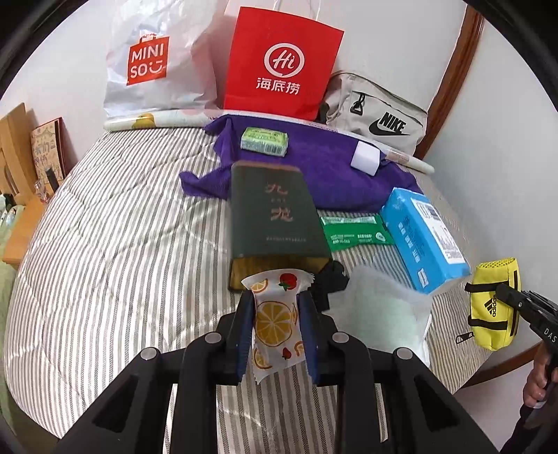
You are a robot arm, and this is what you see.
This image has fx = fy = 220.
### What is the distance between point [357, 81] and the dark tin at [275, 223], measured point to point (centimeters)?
49.2 cm

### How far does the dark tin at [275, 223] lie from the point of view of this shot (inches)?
6.5 in

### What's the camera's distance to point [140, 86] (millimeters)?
260 mm

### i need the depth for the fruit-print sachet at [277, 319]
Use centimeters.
12.7 cm

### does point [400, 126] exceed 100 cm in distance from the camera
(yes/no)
no

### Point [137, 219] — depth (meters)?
0.211 m

